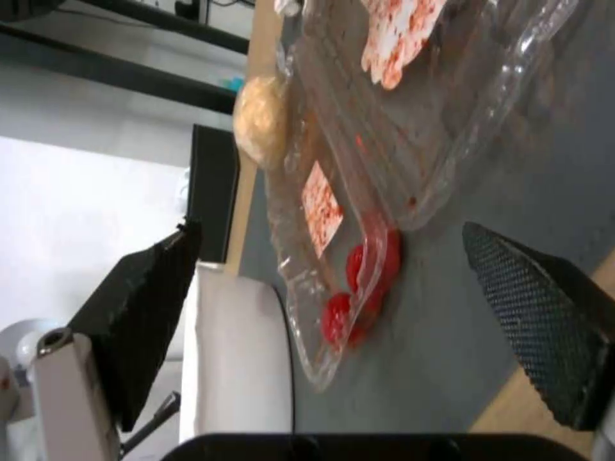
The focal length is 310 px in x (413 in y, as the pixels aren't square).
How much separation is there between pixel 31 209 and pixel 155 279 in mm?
829

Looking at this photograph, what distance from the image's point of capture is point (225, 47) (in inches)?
49.78

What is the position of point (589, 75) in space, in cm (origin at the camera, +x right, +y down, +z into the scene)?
(9.4, -3.8, 10.4)

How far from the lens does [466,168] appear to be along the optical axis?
5.68 inches

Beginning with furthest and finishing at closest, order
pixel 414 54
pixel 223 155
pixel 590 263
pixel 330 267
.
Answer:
1. pixel 223 155
2. pixel 330 267
3. pixel 414 54
4. pixel 590 263

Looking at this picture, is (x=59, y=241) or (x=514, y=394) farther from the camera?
(x=59, y=241)

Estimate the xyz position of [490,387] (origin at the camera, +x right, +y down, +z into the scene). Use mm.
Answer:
(75, 50, 128)

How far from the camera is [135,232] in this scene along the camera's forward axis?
2.563 ft

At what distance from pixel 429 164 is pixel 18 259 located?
0.943 meters

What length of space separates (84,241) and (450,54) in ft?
2.848

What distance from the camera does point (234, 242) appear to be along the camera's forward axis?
66.5 centimetres

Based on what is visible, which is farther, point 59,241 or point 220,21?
point 220,21

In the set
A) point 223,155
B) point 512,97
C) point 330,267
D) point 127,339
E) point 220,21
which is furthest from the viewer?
point 220,21

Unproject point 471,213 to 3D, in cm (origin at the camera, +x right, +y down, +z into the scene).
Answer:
(7.3, -0.5, 14.0)

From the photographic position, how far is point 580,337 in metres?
0.072

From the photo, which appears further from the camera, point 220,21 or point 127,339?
point 220,21

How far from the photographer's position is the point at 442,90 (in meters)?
0.158

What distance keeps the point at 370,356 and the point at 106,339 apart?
16.3 centimetres

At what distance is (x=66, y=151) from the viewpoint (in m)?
0.658

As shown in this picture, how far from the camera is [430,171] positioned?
0.164 m

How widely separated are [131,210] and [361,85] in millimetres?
707

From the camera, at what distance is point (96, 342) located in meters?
0.071
